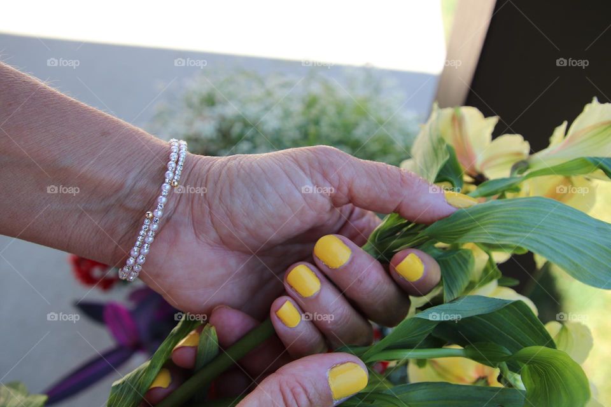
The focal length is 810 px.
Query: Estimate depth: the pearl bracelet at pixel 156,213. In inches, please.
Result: Approximately 14.9 inches.
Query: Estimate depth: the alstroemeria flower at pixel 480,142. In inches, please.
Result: Approximately 14.6 inches.
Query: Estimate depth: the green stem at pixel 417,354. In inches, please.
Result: Approximately 12.8 inches.
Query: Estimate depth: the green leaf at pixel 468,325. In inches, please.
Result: Approximately 12.9 inches.
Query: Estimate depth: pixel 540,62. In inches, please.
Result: Approximately 16.3 inches.
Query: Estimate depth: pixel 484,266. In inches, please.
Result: Approximately 14.1 inches.
